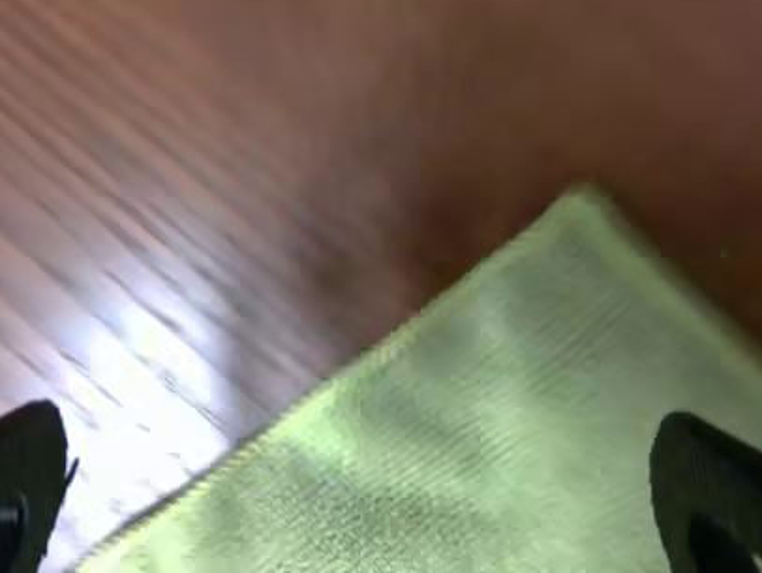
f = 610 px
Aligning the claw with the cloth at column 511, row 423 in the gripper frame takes 3.4 cm to the right and 2.3 cm down.
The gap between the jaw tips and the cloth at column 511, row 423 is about 5.3 cm.
